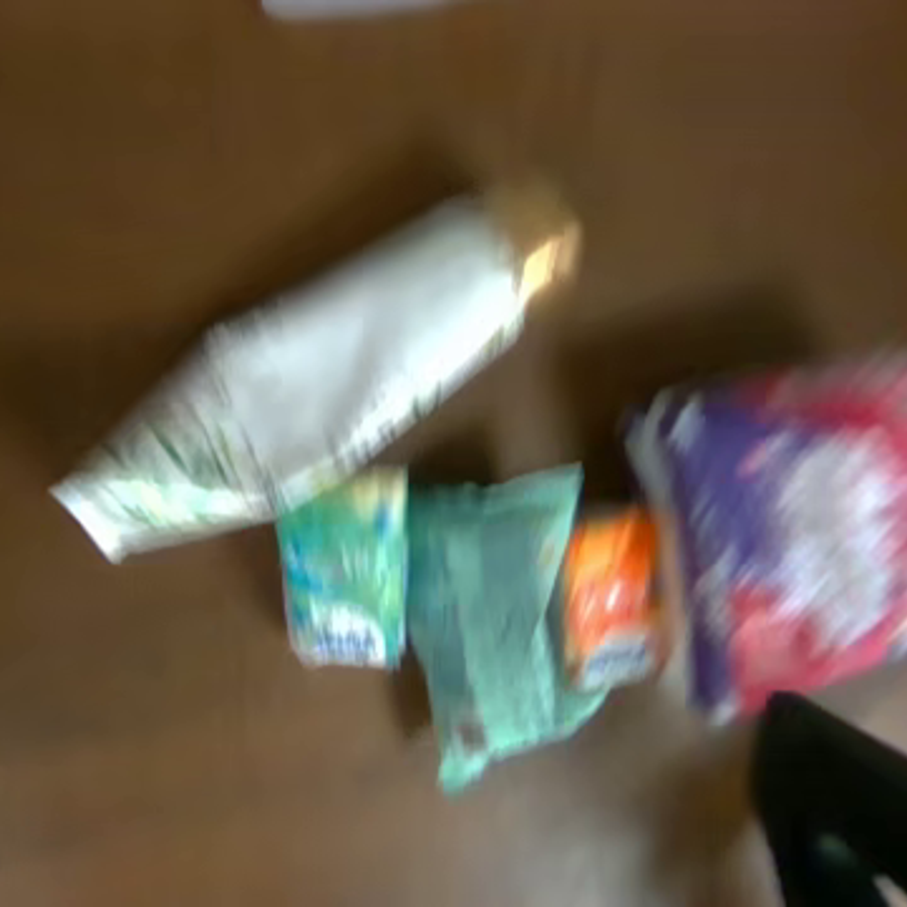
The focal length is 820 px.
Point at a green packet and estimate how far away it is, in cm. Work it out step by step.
Position in the image: (343, 532)
Edge pixels: (342, 484), (342, 663)
Apparent span = 663 - 484 = 179 px
Actual span: about 7.1 cm
Distance = focal length * actual span / apparent span = 820 * 7.1 / 179 = 32.5 cm
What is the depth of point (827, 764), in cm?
7.8
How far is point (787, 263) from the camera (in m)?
0.38
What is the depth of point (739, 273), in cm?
37.1
